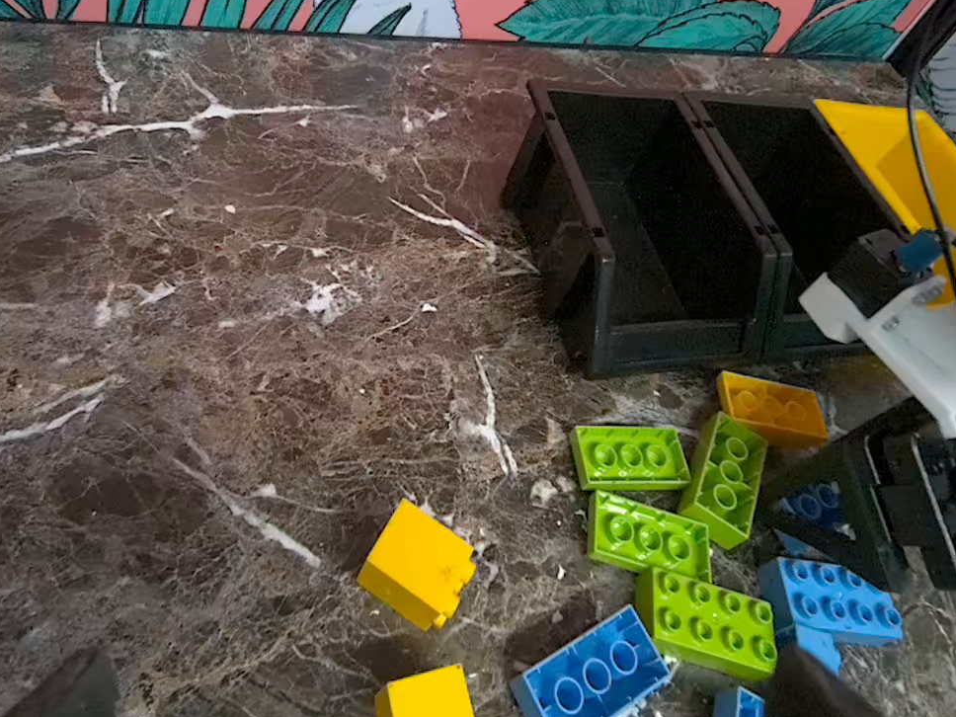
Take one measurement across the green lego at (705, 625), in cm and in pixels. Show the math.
Physical span ~ 3.7 cm
Endpoints: (693, 662), (719, 588)
Apparent span = sqrt((719 - 693)**2 + (662 - 588)**2) = 78 px
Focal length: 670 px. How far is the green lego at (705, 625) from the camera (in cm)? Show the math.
Depth = focal length * physical span / apparent span = 670 * 3.7 / 78 = 31.8 cm
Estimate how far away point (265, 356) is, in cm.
36.5
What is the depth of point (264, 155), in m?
0.447
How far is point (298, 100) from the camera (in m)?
0.487
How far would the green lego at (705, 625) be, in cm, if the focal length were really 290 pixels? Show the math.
Depth = focal length * physical span / apparent span = 290 * 3.7 / 78 = 13.8 cm
